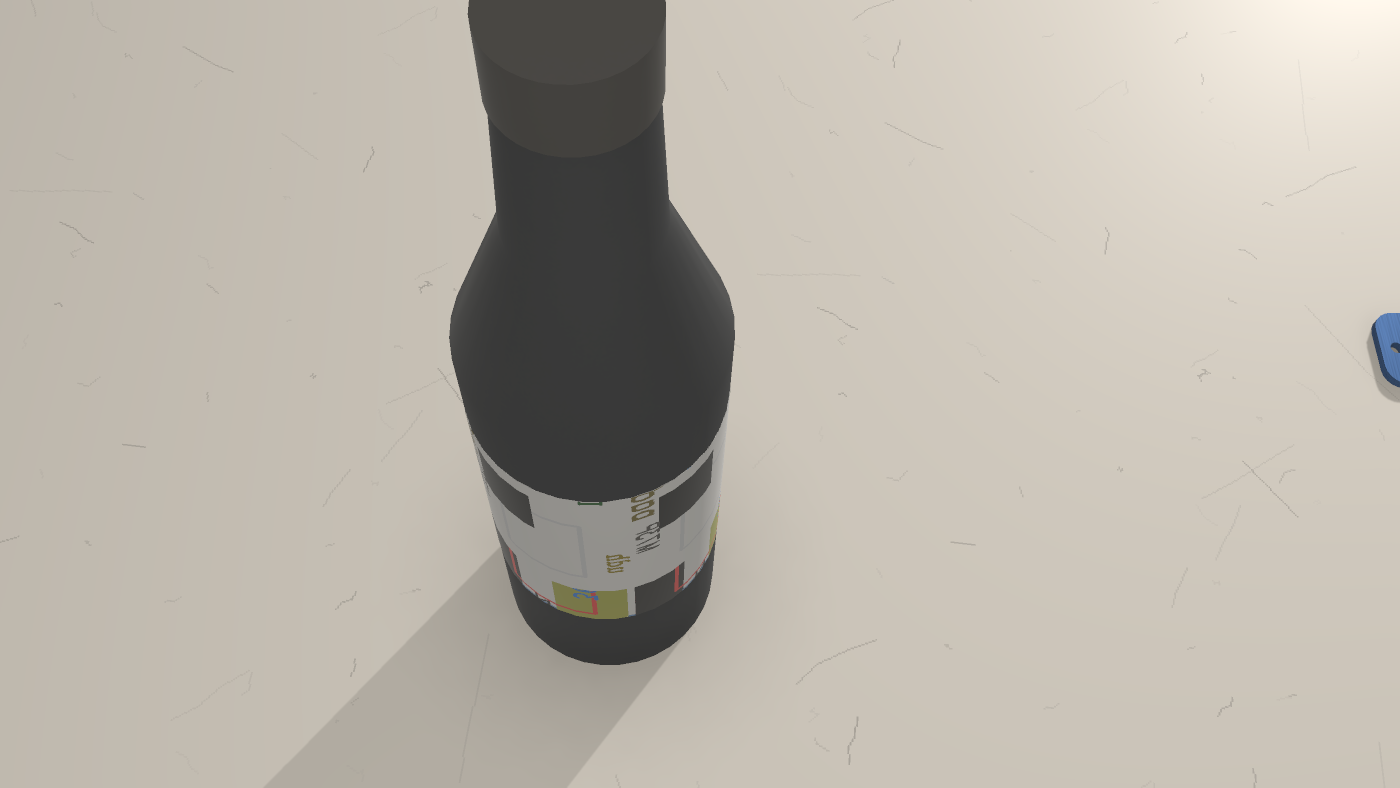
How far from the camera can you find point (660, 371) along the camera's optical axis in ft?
0.882

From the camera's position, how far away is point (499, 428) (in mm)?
280

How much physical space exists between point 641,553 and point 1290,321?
0.840 ft

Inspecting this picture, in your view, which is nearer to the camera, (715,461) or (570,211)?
(570,211)

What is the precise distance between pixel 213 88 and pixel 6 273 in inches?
3.80

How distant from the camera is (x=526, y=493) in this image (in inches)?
11.92

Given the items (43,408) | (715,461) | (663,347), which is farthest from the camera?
(43,408)

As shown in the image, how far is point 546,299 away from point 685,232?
0.033m

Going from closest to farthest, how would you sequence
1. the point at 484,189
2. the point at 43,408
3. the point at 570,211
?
the point at 570,211, the point at 43,408, the point at 484,189

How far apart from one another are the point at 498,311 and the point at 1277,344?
0.300 meters

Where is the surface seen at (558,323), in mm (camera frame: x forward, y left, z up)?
(255, 26, 13)

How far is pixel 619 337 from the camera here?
259 millimetres

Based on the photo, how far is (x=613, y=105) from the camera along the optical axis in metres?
0.210

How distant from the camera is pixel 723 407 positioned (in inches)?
11.88

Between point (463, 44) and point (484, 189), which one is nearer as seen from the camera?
point (484, 189)

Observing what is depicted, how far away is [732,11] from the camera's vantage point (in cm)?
52.0

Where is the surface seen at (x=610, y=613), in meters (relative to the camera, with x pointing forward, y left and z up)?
(0.360, 0.023, -0.057)

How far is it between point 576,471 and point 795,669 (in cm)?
14.2

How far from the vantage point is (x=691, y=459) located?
299 millimetres

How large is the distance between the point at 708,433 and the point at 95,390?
237mm

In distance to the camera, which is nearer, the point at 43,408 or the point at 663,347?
the point at 663,347

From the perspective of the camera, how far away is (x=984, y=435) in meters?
0.437

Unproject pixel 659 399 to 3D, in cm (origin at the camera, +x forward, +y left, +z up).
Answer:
(27.3, 0.8, -0.1)
